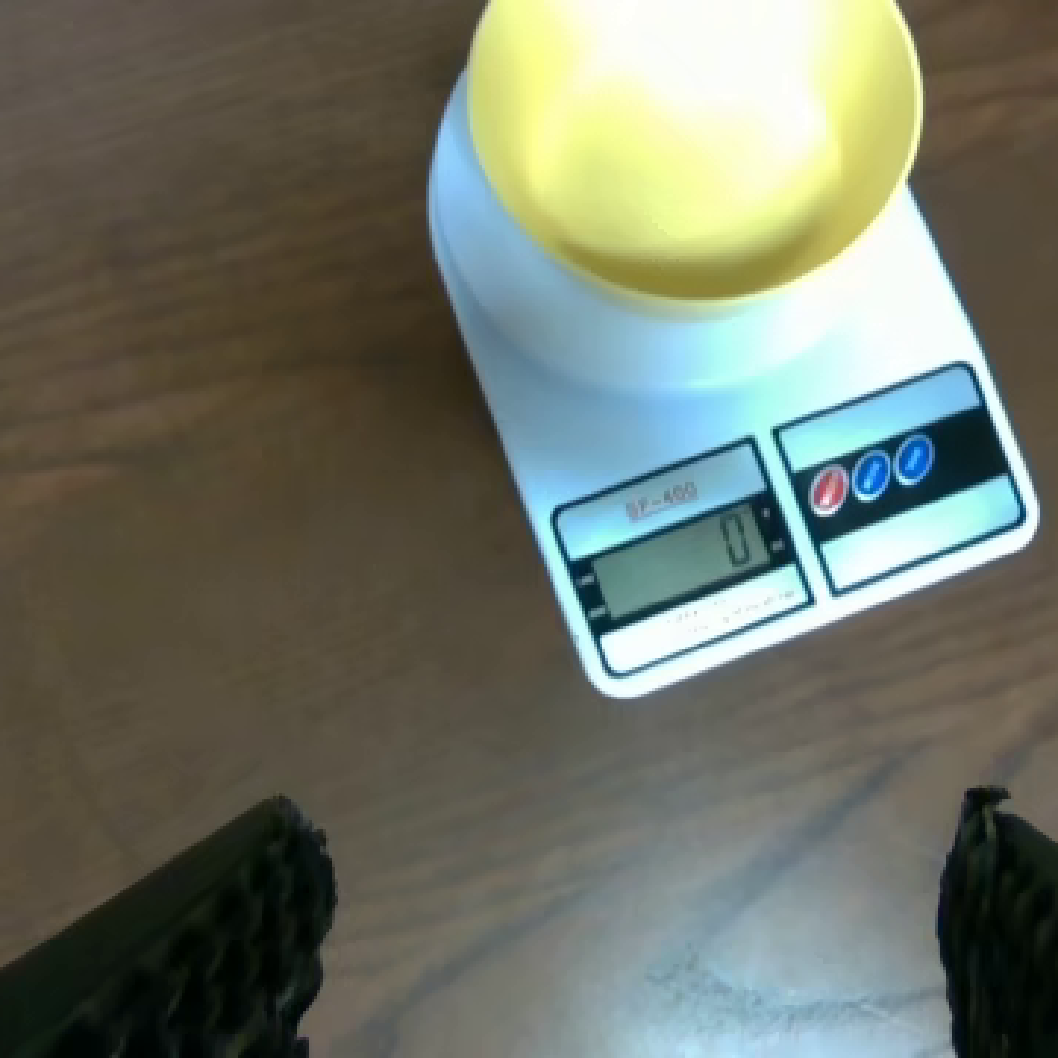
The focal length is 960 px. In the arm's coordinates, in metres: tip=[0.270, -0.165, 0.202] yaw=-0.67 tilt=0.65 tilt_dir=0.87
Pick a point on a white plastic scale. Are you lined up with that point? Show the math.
White plastic scale: at (765, 456)
Going straight down, the gripper lands at: (623, 765)
Offset right in the picture ≈ 0.043 m
Offset up in the picture ≈ 0.094 m
Picture right, in the arm's axes = (cos(yaw), sin(yaw)) = (cos(-0.67), sin(-0.67)) = (0.784, -0.621)
Picture up, in the arm's axes = (-sin(yaw), cos(yaw)) = (0.621, 0.784)
Move = offset right * picture right + offset up * picture up = 0.043 * (0.784, -0.621) + 0.094 * (0.621, 0.784) = (0.092, 0.047) m
Target = tip + move = (0.270, -0.165) + (0.092, 0.047) = (0.362, -0.118) m
Distance to move = sqrt(0.092^2 + 0.047^2) = 0.103 m
Lined up (within 0.02 m)? 0.103 >= 0.02, so no
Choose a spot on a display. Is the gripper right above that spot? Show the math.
Display: at (692, 556)
Going straight down, the gripper lands at: (623, 765)
Offset right in the picture ≈ 0.020 m
Offset up in the picture ≈ 0.063 m
Picture right, in the arm's axes = (cos(yaw), sin(yaw)) = (cos(-0.67), sin(-0.67)) = (0.784, -0.621)
Picture up, in the arm's axes = (-sin(yaw), cos(yaw)) = (0.621, 0.784)
Move = offset right * picture right + offset up * picture up = 0.020 * (0.784, -0.621) + 0.063 * (0.621, 0.784) = (0.055, 0.037) m
Target = tip + move = (0.270, -0.165) + (0.055, 0.037) = (0.325, -0.128) m
Distance to move = sqrt(0.055^2 + 0.037^2) = 0.066 m
Lined up (within 0.02 m)? 0.066 >= 0.02, so no
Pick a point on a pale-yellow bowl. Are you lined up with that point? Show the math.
Pale-yellow bowl: at (692, 127)
Going straight down, the gripper lands at: (623, 765)
Offset right in the picture ≈ 0.019 m
Offset up in the picture ≈ 0.189 m
Picture right, in the arm's axes = (cos(yaw), sin(yaw)) = (cos(-0.67), sin(-0.67)) = (0.784, -0.621)
Picture up, in the arm's axes = (-sin(yaw), cos(yaw)) = (0.621, 0.784)
Move = offset right * picture right + offset up * picture up = 0.019 * (0.784, -0.621) + 0.189 * (0.621, 0.784) = (0.132, 0.136) m
Target = tip + move = (0.270, -0.165) + (0.132, 0.136) = (0.402, -0.029) m
Distance to move = sqrt(0.132^2 + 0.136^2) = 0.190 m
Lined up (within 0.02 m)? 0.190 >= 0.02, so no
